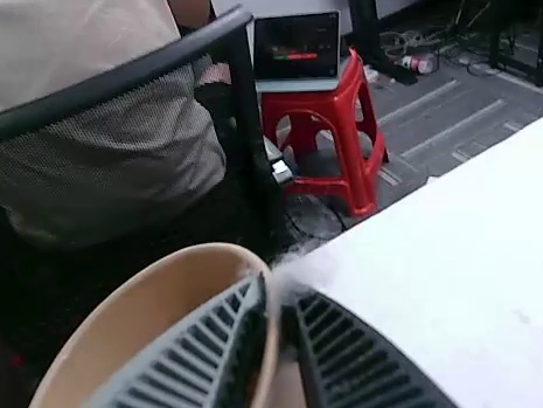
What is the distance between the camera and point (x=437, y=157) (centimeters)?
160.5 cm
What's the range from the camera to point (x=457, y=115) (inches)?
67.8 in
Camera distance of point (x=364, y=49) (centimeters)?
203.1 cm
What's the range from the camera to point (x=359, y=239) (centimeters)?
49.8 cm
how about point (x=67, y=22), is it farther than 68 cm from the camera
No
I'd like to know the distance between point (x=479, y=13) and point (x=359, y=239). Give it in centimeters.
185.7 cm
